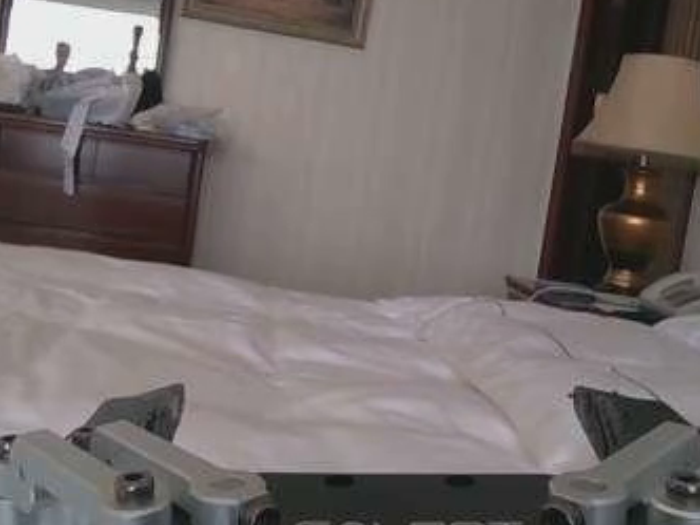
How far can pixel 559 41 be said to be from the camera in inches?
147.80

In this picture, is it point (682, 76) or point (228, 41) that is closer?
point (682, 76)

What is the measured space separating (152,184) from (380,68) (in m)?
1.188

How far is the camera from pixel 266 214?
369.5cm

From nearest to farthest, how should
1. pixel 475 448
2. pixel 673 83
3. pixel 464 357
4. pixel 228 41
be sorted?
pixel 475 448
pixel 464 357
pixel 673 83
pixel 228 41

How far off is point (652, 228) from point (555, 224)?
1.282m

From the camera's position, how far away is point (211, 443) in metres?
0.765

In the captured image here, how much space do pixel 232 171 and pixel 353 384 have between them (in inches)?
107.75

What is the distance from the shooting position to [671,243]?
2650mm

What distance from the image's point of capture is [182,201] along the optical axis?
124.10 inches

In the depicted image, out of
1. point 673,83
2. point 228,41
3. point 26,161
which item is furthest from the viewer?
point 228,41

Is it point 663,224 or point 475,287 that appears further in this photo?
point 475,287

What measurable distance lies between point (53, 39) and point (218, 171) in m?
0.889

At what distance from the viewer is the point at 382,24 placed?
3640mm

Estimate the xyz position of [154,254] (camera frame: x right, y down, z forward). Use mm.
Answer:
(-748, -35, 3163)

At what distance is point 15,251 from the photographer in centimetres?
157.7

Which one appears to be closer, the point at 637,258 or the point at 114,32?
the point at 637,258

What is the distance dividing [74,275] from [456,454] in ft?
2.981

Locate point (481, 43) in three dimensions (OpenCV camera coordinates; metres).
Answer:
(0.599, -1.000, 3.710)

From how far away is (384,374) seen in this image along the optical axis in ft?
3.726

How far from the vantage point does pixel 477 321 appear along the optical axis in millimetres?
1384

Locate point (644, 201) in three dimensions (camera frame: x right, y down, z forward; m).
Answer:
(0.890, -0.187, 2.499)

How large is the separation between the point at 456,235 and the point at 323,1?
1216 mm
